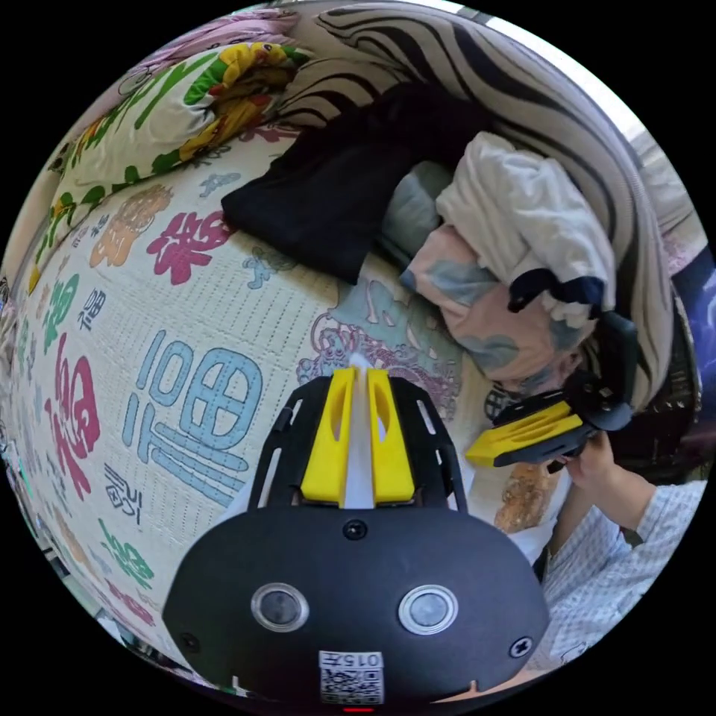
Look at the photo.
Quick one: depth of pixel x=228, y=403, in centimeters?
16 cm
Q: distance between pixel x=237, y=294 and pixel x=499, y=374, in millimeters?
298 mm
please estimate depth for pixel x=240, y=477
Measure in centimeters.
15 cm
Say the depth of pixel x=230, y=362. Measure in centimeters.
17 cm
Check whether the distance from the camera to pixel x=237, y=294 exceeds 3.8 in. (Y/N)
Y
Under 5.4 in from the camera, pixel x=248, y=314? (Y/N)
N
